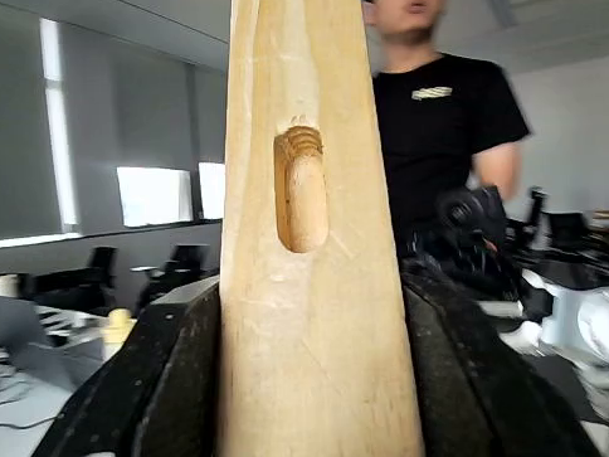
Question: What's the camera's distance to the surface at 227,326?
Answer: ~3.1 in.

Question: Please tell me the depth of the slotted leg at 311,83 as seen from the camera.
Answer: ~3.9 in.

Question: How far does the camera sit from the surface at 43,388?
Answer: ~34.0 in.

